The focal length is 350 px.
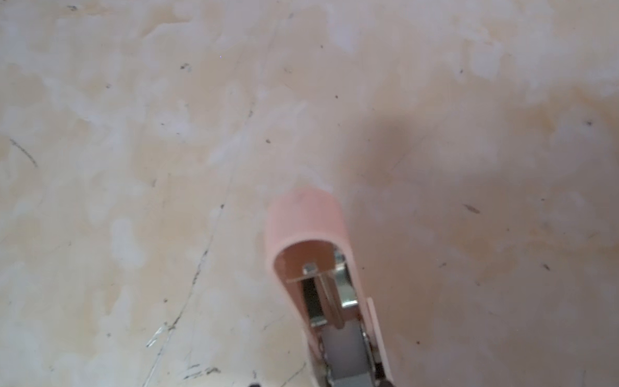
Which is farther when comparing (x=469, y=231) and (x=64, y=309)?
(x=64, y=309)

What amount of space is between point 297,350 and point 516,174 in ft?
0.372

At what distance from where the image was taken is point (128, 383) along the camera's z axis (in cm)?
15.2

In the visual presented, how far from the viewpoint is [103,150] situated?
0.580 ft

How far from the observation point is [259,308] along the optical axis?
14.9cm

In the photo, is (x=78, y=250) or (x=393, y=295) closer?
(x=393, y=295)

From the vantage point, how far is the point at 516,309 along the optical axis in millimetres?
134

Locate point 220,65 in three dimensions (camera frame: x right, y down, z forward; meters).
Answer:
(-0.044, -0.059, 0.176)

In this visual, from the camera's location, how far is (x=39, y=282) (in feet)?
0.551

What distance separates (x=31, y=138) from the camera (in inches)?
7.29

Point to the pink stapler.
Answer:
(337,335)

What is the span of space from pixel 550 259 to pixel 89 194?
8.16 inches

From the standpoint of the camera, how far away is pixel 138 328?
0.156m

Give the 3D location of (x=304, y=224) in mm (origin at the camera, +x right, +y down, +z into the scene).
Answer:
(-1, 7, 83)

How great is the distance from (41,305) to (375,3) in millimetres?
207

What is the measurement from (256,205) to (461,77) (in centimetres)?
10.5

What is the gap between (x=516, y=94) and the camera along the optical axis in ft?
0.493
